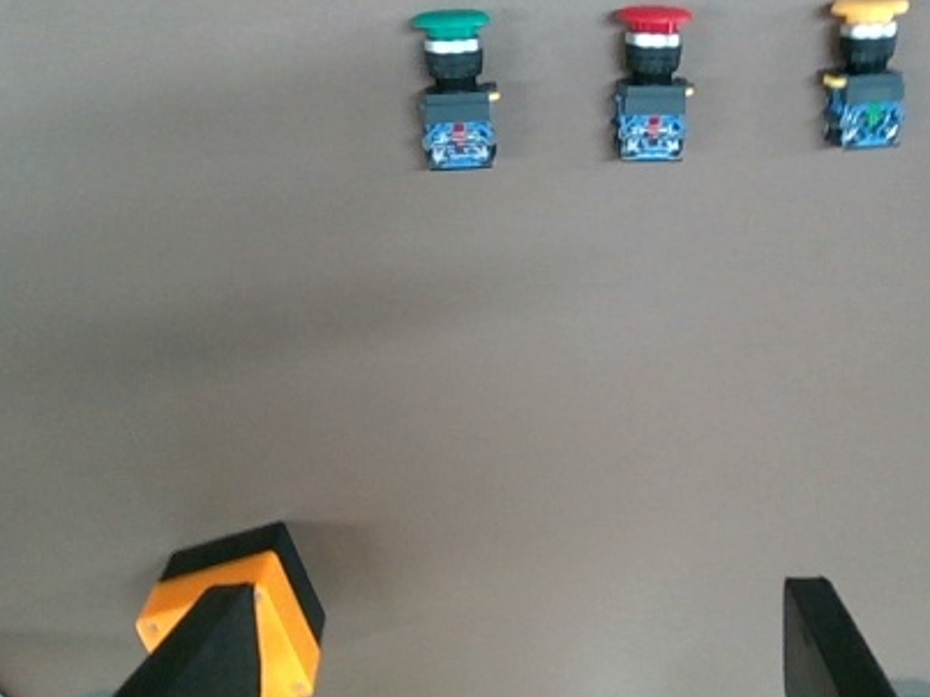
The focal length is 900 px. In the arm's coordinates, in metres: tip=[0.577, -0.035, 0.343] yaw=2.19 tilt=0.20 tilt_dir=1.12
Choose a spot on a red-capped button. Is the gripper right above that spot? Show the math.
Red-capped button: at (645, 19)
Going straight down, the gripper lands at: (491, 202)
Gap right in the image: about 0.079 m
Gap up in the image: about 0.096 m
Image right, in the arm's axes = (cos(yaw), sin(yaw)) = (cos(2.19), sin(2.19)) = (-0.580, 0.814)
Image up, in the arm's axes = (-sin(yaw), cos(yaw)) = (-0.814, -0.580)
Move = gap right * image right + gap up * image up = 0.079 * (-0.580, 0.814) + 0.096 * (-0.814, -0.580) = (-0.124, 0.009) m
Goal = tip + move = (0.577, -0.035) + (-0.124, 0.009) = (0.453, -0.026) m
Length of the move = sqrt((-0.124)^2 + 0.009^2) = 0.124 m
Lined up (within 0.02 m)? 0.124 >= 0.02, so no
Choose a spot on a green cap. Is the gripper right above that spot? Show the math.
Green cap: at (444, 24)
Going straight down, the gripper lands at: (491, 202)
Gap right in the image: about -0.019 m
Gap up in the image: about 0.096 m
Image right, in the arm's axes = (cos(yaw), sin(yaw)) = (cos(2.19), sin(2.19)) = (-0.580, 0.814)
Image up, in the arm's axes = (-sin(yaw), cos(yaw)) = (-0.814, -0.580)
Move = gap right * image right + gap up * image up = -0.019 * (-0.580, 0.814) + 0.096 * (-0.814, -0.580) = (-0.067, -0.071) m
Goal = tip + move = (0.577, -0.035) + (-0.067, -0.071) = (0.510, -0.106) m
Length of the move = sqrt((-0.067)^2 + (-0.071)^2) = 0.098 m
Lined up (within 0.02 m)? 0.098 >= 0.02, so no
